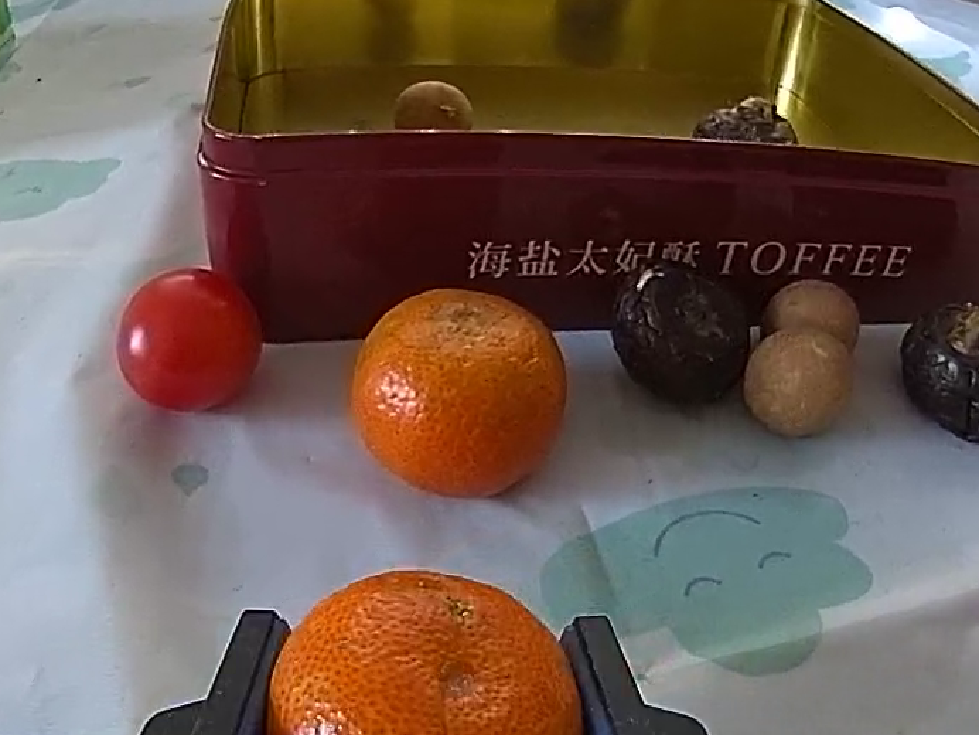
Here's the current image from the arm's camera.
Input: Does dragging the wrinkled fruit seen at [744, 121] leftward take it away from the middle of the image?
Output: No.
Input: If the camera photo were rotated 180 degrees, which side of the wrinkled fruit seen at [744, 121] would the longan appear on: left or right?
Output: Right.
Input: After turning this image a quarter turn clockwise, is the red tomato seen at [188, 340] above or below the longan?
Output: Above.
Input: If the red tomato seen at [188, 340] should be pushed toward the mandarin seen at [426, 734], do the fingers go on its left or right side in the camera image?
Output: Left.
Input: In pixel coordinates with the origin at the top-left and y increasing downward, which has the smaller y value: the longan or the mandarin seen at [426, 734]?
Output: The longan.
